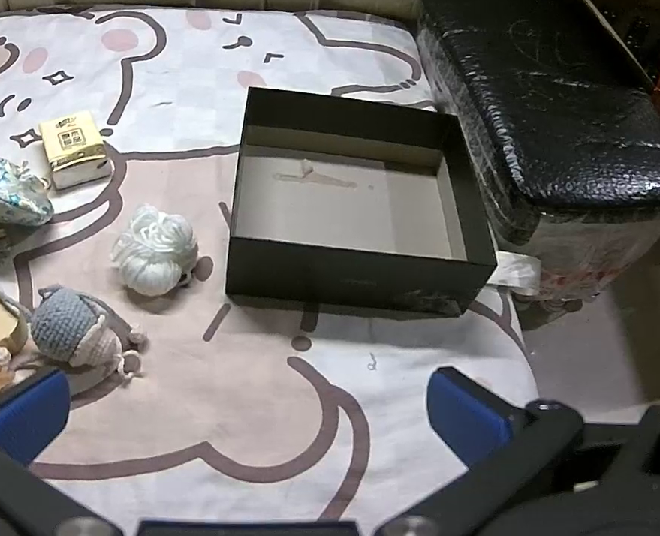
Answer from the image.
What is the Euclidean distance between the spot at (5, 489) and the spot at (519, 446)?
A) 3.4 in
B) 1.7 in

A

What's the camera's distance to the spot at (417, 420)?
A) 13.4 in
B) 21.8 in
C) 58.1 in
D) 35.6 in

A

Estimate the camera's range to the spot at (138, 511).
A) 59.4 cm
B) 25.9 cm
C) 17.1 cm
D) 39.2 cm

B

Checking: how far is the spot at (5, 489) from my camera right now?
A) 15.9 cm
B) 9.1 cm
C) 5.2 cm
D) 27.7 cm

C

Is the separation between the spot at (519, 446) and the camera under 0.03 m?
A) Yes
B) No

B

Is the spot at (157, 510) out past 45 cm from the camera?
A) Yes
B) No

B

